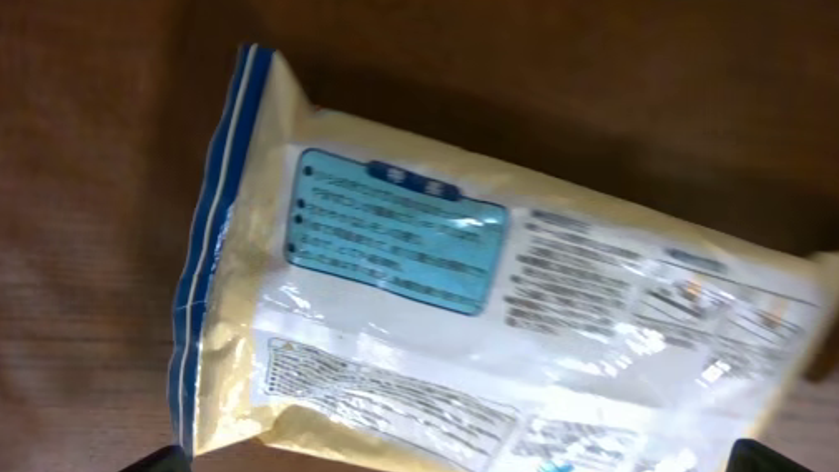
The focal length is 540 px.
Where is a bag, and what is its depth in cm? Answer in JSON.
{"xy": [459, 324], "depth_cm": 16.3}
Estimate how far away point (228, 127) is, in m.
0.143
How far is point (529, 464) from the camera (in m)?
0.196
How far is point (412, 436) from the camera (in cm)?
18.8
